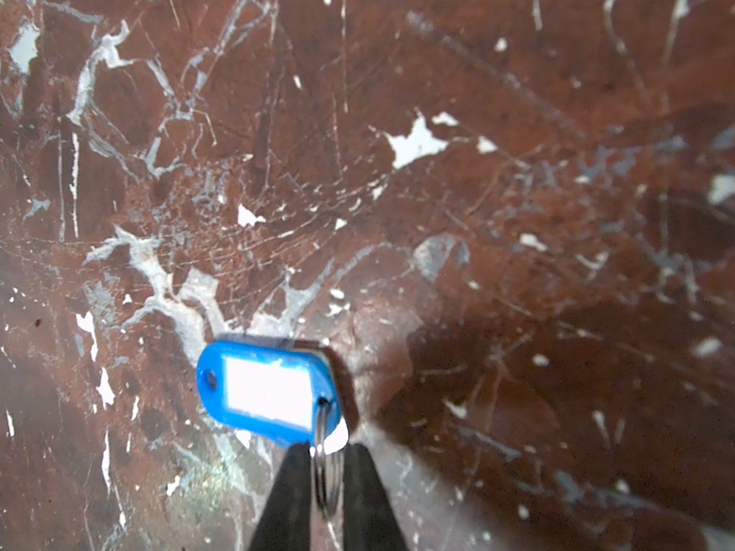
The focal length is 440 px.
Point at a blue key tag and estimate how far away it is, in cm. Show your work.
Position in the image: (266, 389)
Endpoints: (263, 435), (274, 348)
Apparent size = √((274 - 263)² + (435 - 348)²) = 88 px
Actual size ≈ 2.4 cm
Depth = focal length · actual size / apparent size = 440 · 2.4 / 88 = 12.0 cm
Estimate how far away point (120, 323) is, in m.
0.154
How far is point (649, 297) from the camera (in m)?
0.077
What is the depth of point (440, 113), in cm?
9.2
